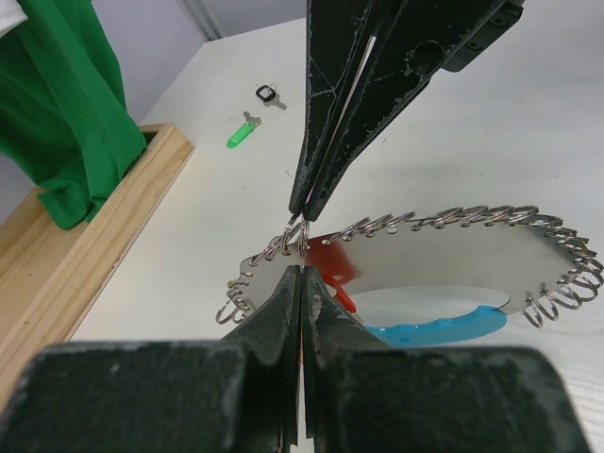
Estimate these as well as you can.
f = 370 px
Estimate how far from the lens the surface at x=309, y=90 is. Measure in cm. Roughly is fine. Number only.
11
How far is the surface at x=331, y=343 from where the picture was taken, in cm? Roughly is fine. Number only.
7
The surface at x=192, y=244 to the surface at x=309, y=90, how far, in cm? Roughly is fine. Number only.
34
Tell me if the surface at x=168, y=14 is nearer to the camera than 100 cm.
yes
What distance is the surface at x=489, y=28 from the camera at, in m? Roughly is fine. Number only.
0.11
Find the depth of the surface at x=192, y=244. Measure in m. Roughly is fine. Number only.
0.42
